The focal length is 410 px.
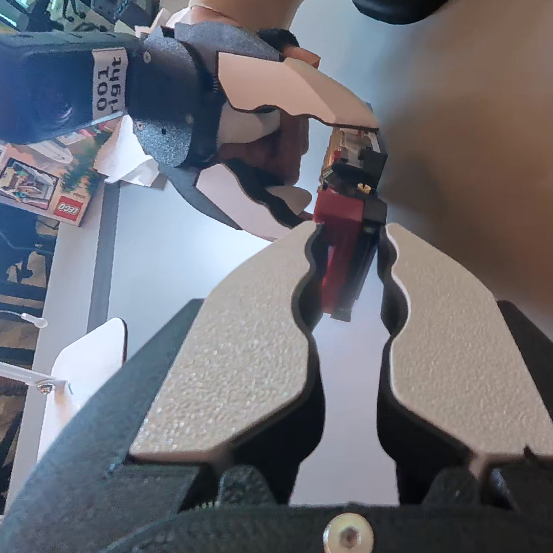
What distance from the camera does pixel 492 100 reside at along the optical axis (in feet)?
0.81

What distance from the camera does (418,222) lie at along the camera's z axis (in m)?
0.27

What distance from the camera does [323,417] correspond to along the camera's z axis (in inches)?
3.28

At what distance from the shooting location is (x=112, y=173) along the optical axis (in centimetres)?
63.3

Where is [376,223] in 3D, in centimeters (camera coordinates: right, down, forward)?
(3.4, -1.8, 13.3)

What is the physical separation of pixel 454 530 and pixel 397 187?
0.864 ft

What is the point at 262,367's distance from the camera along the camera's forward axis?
0.08 meters

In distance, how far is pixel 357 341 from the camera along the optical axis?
0.909 ft

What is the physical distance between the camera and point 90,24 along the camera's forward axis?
3.92m

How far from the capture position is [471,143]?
25.0 cm

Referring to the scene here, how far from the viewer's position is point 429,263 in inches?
4.00

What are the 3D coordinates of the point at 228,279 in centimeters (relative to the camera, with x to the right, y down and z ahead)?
(-1.1, 0.0, 10.6)

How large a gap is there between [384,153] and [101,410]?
0.14 metres

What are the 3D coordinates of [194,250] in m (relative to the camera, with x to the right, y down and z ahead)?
(-0.081, -0.029, 0.452)
